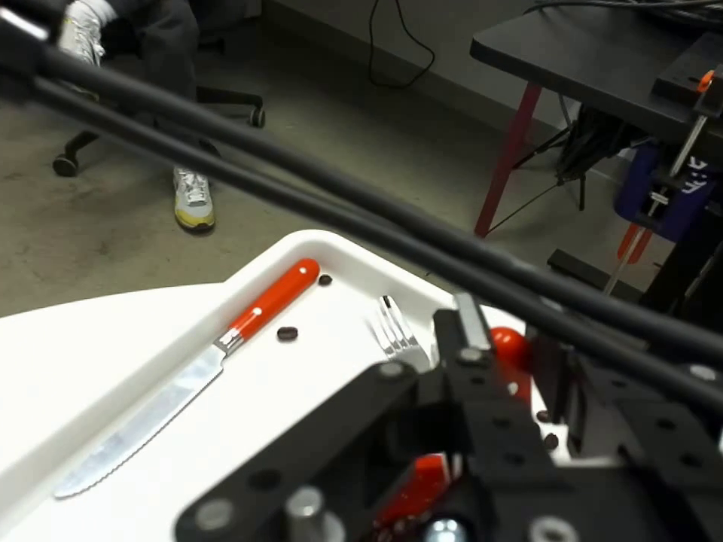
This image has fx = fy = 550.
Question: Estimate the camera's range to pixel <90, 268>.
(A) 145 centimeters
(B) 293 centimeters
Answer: A

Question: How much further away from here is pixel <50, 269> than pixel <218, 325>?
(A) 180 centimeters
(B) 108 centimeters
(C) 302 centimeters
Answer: B

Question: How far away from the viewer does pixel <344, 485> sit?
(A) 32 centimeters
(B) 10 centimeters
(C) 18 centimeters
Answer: B

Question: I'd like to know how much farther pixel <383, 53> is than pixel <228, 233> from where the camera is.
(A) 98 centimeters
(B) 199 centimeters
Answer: A

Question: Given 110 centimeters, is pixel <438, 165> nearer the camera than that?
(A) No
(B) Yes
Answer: A

